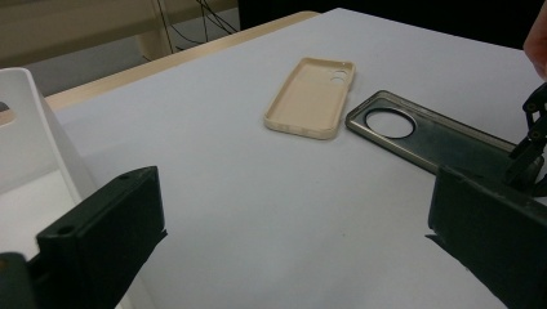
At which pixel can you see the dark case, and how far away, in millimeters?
(418, 135), 292 millimeters

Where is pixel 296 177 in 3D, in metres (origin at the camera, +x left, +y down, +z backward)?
(-0.021, 0.021, -0.258)

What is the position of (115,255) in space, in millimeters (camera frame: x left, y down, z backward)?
(37, 24, -65)

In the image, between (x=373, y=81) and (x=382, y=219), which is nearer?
(x=382, y=219)

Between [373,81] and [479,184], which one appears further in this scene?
[373,81]

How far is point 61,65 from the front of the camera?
2030 mm

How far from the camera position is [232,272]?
0.635 ft

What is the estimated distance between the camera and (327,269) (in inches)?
7.62

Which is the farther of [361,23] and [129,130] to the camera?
[361,23]

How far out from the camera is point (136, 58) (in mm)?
2047

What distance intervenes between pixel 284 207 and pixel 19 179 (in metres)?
0.244

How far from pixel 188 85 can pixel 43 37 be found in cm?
137.5

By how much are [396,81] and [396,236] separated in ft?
0.795

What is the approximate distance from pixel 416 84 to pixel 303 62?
0.516ft

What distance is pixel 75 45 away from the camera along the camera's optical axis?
4.520 feet

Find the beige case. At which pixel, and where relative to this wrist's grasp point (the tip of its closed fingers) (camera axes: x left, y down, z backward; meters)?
[312, 97], offset (-0.041, -0.080, -0.241)

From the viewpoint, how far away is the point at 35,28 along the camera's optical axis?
4.102 feet

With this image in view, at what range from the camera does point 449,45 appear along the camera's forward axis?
449 millimetres

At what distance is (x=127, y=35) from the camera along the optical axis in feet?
4.916
